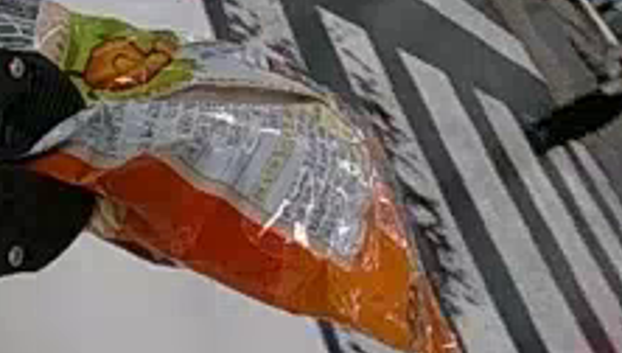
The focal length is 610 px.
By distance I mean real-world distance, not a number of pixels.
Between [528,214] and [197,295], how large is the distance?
11.472 feet

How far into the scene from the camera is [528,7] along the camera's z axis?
7195mm

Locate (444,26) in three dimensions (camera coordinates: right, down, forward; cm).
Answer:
(101.2, -115.4, 468.6)

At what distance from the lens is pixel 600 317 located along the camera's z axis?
3627 mm

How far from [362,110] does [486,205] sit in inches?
37.28

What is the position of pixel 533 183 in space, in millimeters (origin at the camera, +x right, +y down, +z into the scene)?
(1463, 43, 4096)

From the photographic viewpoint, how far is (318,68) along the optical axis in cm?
267.2

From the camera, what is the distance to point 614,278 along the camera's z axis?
4.301 m

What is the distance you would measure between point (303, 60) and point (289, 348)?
2203mm

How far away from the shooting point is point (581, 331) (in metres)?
3.271

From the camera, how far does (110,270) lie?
0.433 metres

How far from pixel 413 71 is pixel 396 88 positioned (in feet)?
1.264

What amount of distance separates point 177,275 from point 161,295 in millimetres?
26

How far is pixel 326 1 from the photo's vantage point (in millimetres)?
3197

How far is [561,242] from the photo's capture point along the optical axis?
3.875 m

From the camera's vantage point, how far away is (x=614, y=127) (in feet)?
21.044

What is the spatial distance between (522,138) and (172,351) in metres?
4.429

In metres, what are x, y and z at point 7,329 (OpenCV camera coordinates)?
(-0.182, 0.091, 0.357)
